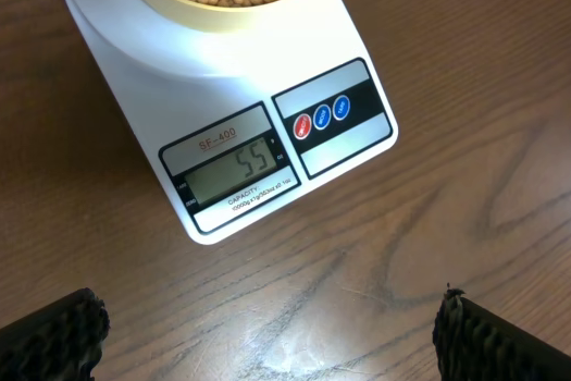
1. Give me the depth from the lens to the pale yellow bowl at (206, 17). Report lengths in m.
0.154
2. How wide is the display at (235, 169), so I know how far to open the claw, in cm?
1.8
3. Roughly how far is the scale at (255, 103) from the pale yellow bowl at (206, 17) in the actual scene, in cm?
6.2
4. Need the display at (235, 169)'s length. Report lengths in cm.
5.1
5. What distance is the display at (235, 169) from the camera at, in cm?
20.6
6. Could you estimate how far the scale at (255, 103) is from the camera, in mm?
208
